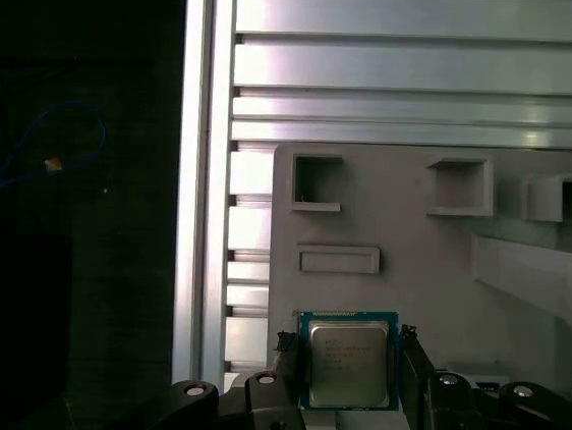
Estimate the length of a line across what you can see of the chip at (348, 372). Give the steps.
Physical span ≈ 3.2 cm
Edge pixels: (348, 313), (348, 408)
Span in the image = 408 - 313 = 95 px
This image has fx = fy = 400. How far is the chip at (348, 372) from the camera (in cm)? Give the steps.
Depth = focal length · physical span / span in the image = 400 · 3.2 / 95 = 13.5 cm
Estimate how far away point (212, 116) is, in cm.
29.5
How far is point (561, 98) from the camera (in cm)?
29.5
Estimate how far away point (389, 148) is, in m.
0.287
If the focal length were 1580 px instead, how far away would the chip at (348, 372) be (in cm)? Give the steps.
Depth = focal length · physical span / span in the image = 1580 · 3.2 / 95 = 53.2 cm
